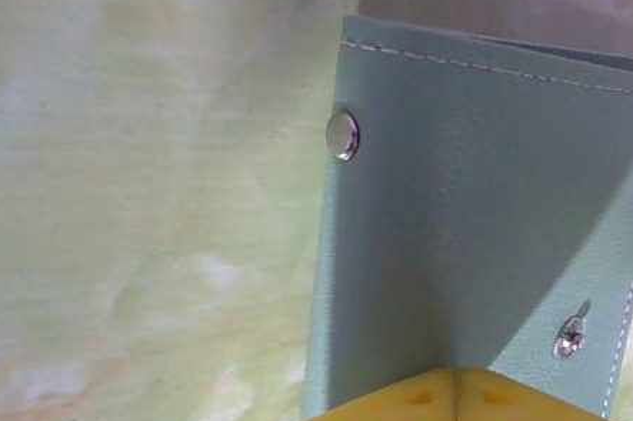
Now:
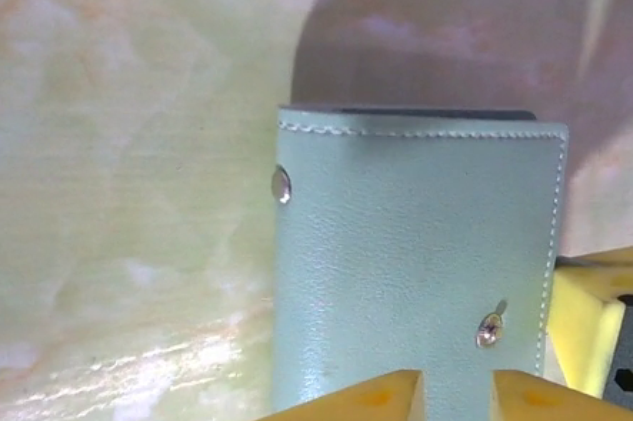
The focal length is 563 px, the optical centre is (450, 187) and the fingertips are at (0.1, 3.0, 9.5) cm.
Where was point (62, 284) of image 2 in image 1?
[122, 287]
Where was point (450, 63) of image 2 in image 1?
[590, 17]
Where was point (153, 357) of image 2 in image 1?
[229, 376]
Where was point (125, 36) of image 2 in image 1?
out of view
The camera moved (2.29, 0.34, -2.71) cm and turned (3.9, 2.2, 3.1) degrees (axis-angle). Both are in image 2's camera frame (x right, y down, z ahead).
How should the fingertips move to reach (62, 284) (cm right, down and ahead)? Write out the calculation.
In image 1: (122, 287)
Lens distortion: small
Without the rotation = (122, 287) rotated by (-3.9, -2.2, -3.1) degrees = (94, 349)
Disparity in y = 349 − 284 = 65 px
Pixels from centre = 349 − 187 = 162 px
Depth = (focal length × move down − pixels from centre × move ahead) ÷ disparity = (563 × 0.34 − 162 × (-2.71)) ÷ 65 = (191.42 − (-439.02)) ÷ 65 = 630.44 ÷ 65 = 9.7 cm
Right of the camera = (x − centre x) × depth ÷ focal length = (62 − 450) × 9.7 ÷ 563 = -6.7 cm
Down from the camera = (y − centre y) × depth ÷ focal length = (284 − 187) × 9.7 ÷ 563 = 1.7 cm
From the fingertips = (right, down, depth) − fingertips = (-6.7, 1.7, 9.7) − (0.1, 3.0, 9.5) = (-6.8, -1.3, 0.2) cm
Between the fingers? no
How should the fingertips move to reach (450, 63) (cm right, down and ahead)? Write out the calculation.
In image 1: (590, 17)
Lens distortion: small
Without the rotation = (590, 17) rotated by (-3.9, -2.2, -3.1) degrees = (557, 53)
Disparity in x = 557 − 450 = 107 px
Pixels from centre = 557 − 450 = 107 px
Depth = (focal length × move right − pixels from centre × move ahead) ÷ disparity = (563 × 2.29 − 107 × (-2.71)) ÷ 107 = (1289.27 − (-289.97)) ÷ 107 = 1579.24 ÷ 107 = 14.8 cm
Right of the camera = (x − centre x) × depth ÷ focal length = (450 − 450) × 14.8 ÷ 563 = 0.0 cm
Down from the camera = (y − centre y) × depth ÷ focal length = (63 − 187) × 14.8 ÷ 563 = -3.3 cm
From the fingertips = (right, down, depth) − fingertips = (0.0, -3.3, 14.8) − (0.1, 3.0, 9.5) = (-0.1, -6.3, 5.3) cm
Between the fingers? no
